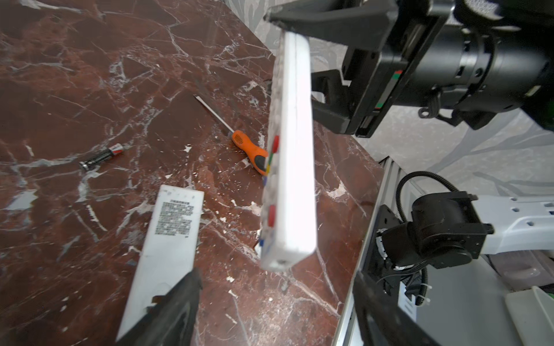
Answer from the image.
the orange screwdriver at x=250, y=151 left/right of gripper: Left
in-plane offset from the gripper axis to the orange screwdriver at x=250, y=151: Left by 3.8 cm and down by 2.5 cm
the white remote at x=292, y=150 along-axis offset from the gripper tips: 1.3 cm
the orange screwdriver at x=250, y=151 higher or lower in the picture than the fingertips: Higher
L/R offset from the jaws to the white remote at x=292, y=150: Right by 0.8 cm
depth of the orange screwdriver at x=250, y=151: 31.5 cm
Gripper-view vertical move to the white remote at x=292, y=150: Up
